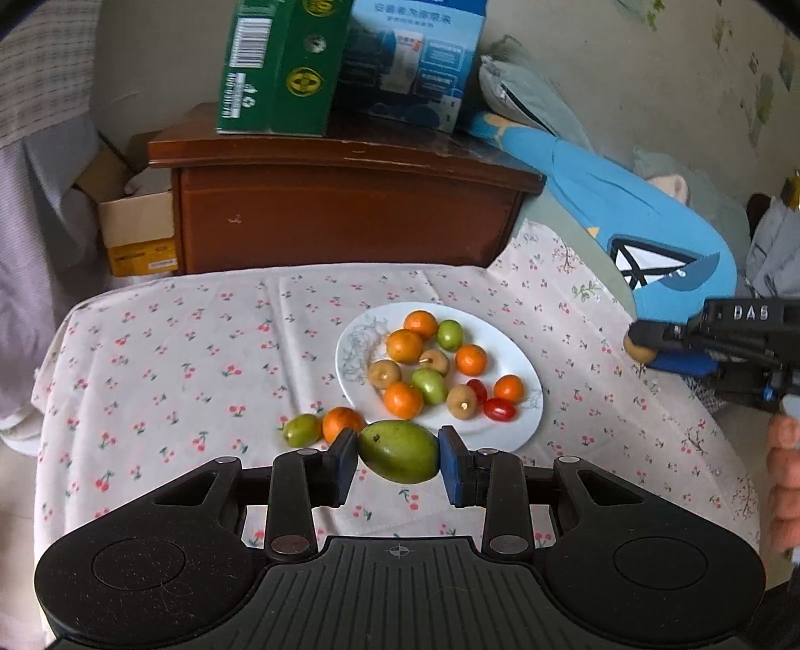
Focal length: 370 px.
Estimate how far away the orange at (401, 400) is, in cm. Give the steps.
Actual size ~ 3.3 cm
Endpoints: (383, 394), (421, 408)
Size in pixels = sqrt((421 - 383)**2 + (408 - 394)**2) = 40 px
Depth = focal length * actual size / size in pixels = 370 * 3.3 / 40 = 30.5 cm
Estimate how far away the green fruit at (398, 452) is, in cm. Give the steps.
Actual size ~ 2.5 cm
Endpoints: (398, 420), (398, 483)
Size in pixels = 483 - 420 = 63 px
Depth = focal length * actual size / size in pixels = 370 * 2.5 / 63 = 14.7 cm
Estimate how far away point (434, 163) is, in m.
0.396
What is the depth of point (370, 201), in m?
0.418
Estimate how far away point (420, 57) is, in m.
0.480
